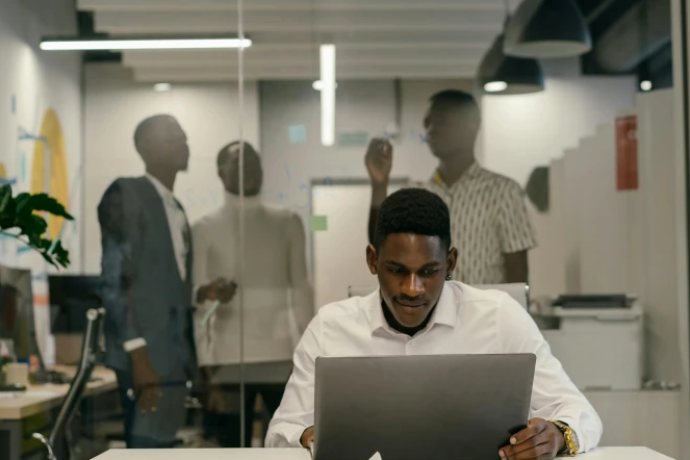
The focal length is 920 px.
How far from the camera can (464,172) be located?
159 inches

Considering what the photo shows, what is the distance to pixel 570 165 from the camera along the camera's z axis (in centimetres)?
403

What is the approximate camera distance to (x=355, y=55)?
4.06 m

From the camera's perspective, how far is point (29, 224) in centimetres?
295

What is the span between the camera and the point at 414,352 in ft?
7.70

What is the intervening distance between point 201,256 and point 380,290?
5.85 ft

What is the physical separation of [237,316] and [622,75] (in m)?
2.00

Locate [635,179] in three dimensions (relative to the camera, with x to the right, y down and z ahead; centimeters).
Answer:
(128, -22, 402)

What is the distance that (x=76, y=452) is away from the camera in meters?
4.01

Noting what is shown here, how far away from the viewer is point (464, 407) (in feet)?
5.91

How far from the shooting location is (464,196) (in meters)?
4.03

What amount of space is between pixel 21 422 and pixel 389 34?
91.6 inches

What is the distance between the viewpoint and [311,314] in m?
4.03

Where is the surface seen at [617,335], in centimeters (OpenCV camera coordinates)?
(119, 46, 398)

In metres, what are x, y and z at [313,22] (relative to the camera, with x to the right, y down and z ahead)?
(-0.14, -0.92, 4.07)

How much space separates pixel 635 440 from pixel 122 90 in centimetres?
274

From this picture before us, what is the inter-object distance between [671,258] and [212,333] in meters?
2.04

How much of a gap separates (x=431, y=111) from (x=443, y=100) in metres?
0.07
